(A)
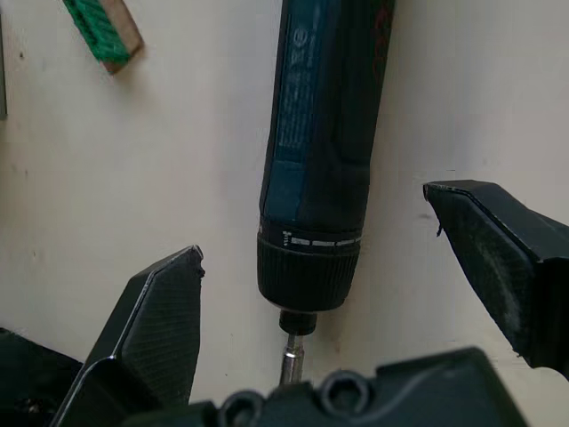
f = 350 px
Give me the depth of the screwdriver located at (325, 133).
12.0 cm.
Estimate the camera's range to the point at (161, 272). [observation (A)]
8.3 cm.
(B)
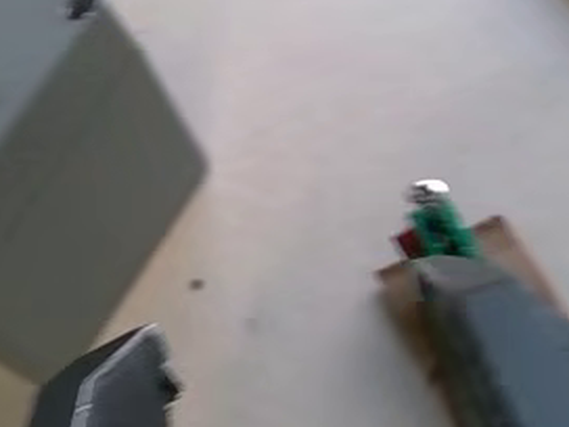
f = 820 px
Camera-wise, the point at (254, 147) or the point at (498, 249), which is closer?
The point at (498, 249).
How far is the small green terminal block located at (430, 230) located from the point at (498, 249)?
1.4 cm.
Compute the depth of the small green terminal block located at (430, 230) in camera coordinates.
16.3 cm.
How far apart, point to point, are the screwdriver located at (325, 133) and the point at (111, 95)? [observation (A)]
13.5 cm.
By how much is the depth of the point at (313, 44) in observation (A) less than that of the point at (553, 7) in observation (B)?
9.2 cm.
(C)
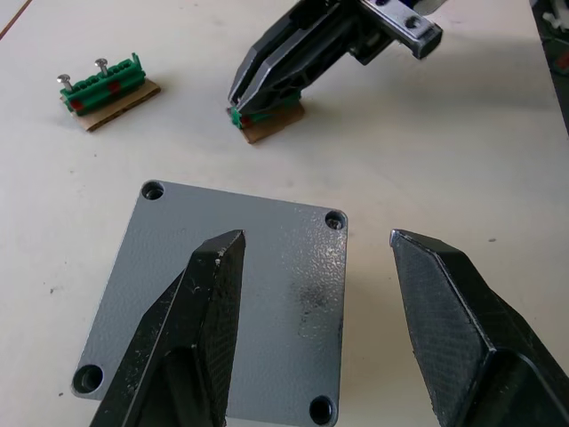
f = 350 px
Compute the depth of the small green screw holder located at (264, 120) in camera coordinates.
21.2 cm.
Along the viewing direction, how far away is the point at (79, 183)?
18.5 cm.
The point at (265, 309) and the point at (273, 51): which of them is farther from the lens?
The point at (273, 51).
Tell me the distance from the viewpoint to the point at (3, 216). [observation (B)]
15.0 cm.
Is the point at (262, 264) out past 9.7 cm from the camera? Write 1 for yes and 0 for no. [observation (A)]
1
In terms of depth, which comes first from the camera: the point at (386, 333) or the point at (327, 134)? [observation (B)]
The point at (386, 333).
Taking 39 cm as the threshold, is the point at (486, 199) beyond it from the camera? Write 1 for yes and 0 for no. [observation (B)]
0
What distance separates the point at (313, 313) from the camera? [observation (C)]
11.4 cm.
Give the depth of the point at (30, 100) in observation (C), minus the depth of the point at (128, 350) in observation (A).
14.1 cm.
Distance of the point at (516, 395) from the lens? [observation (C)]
5.6 cm.
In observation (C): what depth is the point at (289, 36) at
17.8 cm.
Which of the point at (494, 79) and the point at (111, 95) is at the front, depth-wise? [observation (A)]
The point at (494, 79).
